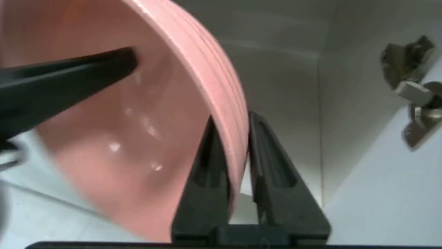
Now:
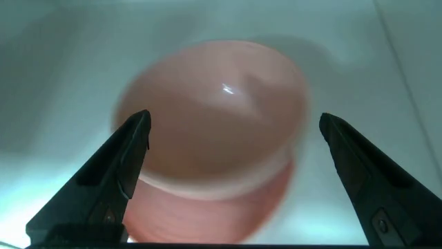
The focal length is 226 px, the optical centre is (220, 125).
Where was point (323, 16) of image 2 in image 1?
[292, 75]
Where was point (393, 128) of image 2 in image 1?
[310, 131]
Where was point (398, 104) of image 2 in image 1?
[316, 123]
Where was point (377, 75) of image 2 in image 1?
[311, 109]
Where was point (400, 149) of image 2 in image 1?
[311, 139]
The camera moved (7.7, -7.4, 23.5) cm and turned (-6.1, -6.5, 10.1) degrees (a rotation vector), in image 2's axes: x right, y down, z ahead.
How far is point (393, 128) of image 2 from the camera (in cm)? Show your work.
In image 1: (310, 131)
Lens distortion: small
Corrected for the turn = (310, 131) rotated by (6.1, 6.5, -10.1) degrees = (339, 87)
Parallax in x = 339 − 393 = -54 px
Pixels from centre = 339 − 220 = 119 px
Depth = (focal length × move right − pixels from centre × move ahead) ÷ parallax = (226 × 7.7 − 119 × 23.5) ÷ (-54) = (1740.2 − 2796.5) ÷ (-54) = -1056.3 ÷ (-54) = 19.6 cm
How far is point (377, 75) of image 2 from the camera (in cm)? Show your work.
In image 1: (311, 109)
Lens distortion: small
Corrected for the turn = (311, 109) rotated by (6.1, 6.5, -10.1) degrees = (337, 64)
Parallax in x = 337 − 377 = -40 px
Pixels from centre = 337 − 220 = 117 px
Depth = (focal length × move right − pixels from centre × move ahead) ÷ parallax = (226 × 7.7 − 117 × 23.5) ÷ (-40) = (1740.2 − 2749.5) ÷ (-40) = -1009.3 ÷ (-40) = 25.2 cm
